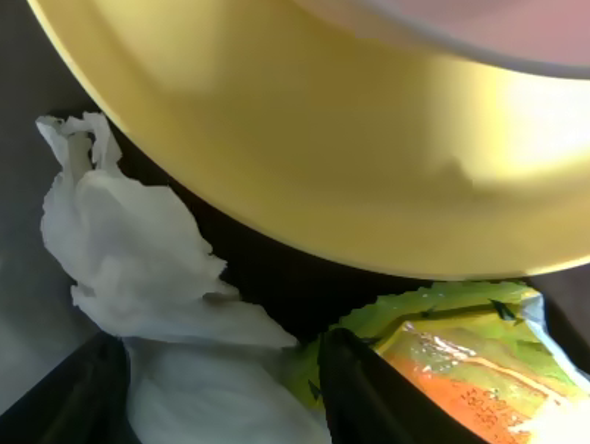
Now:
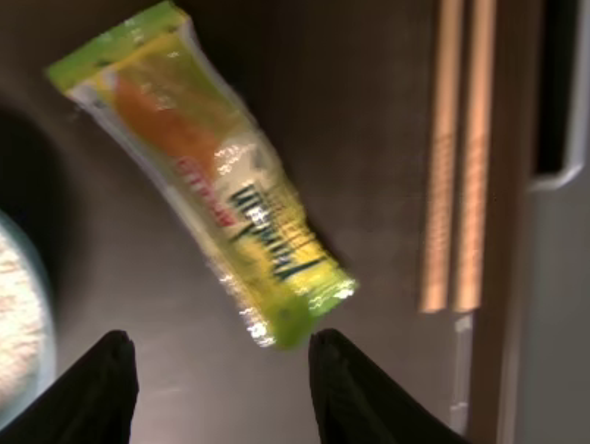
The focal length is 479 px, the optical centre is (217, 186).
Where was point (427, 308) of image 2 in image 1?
out of view
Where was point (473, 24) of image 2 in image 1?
out of view
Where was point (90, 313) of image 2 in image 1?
out of view
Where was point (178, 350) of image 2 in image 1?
out of view
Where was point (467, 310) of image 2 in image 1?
out of view
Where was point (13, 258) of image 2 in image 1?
out of view
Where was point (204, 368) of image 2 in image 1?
out of view
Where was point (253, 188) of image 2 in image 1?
out of view
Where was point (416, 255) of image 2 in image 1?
out of view
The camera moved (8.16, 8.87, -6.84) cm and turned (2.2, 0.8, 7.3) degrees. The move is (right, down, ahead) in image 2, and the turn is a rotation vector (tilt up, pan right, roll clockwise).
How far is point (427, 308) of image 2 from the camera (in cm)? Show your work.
Match in image 1: out of view, so can't triangulate
Estimated depth ≈ 20.0 cm
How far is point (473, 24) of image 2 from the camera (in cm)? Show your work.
Match in image 1: out of view, so can't triangulate
Estimated depth ≈ 19.2 cm
